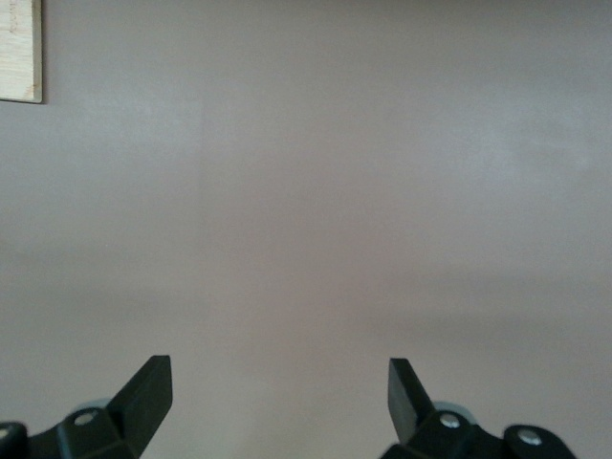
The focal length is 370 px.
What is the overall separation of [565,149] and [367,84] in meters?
0.307

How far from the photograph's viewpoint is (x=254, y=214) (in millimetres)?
556

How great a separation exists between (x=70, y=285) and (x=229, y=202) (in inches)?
11.29

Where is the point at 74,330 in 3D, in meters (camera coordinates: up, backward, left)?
(-0.159, -0.584, 0.374)

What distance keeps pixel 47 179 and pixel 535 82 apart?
73.2 centimetres

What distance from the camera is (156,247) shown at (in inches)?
22.24

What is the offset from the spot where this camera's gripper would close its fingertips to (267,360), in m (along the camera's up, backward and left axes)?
(-0.147, -0.424, 0.055)

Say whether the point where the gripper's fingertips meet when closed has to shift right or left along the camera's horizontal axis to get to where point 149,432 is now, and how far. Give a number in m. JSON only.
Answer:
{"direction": "left", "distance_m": 0.045}

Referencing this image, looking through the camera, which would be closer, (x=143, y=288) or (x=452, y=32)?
(x=452, y=32)

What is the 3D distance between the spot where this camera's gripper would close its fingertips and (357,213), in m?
0.409

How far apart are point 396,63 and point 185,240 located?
0.403m

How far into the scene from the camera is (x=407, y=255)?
22.15 inches

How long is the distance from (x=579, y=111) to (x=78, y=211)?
755 mm

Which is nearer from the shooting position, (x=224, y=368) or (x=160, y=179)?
(x=160, y=179)

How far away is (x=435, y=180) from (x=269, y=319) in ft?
1.084

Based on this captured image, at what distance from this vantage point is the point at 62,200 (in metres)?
0.556

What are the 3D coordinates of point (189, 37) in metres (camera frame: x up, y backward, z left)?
(0.275, -0.523, 0.169)

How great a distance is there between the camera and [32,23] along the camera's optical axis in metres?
0.511

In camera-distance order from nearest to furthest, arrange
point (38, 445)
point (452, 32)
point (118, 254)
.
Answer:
point (38, 445) < point (452, 32) < point (118, 254)

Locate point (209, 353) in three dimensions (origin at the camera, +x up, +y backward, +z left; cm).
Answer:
(-19.5, -58.7, 15.7)

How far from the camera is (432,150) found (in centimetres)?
54.1

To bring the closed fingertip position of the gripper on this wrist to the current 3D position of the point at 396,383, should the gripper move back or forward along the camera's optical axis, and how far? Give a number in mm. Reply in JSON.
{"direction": "back", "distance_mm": 28}

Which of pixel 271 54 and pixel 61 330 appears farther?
pixel 61 330

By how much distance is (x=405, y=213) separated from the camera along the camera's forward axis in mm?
554

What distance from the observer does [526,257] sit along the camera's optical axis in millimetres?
561

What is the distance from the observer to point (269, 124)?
1.766 ft

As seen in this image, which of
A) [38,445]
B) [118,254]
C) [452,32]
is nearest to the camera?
[38,445]
